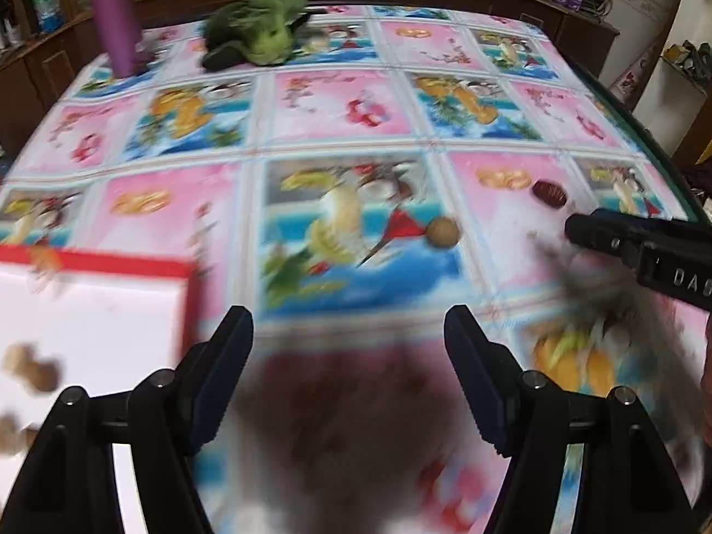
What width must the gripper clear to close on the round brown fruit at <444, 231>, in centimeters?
2.1 centimeters
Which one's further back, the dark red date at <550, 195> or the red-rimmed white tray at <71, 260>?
The dark red date
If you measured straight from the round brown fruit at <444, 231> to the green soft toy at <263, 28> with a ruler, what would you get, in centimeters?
27.9 centimeters
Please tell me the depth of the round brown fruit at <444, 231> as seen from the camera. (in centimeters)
20.0 centimeters
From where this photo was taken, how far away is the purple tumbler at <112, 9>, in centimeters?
27.7 centimeters
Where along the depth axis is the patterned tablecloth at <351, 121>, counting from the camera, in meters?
0.283 meters
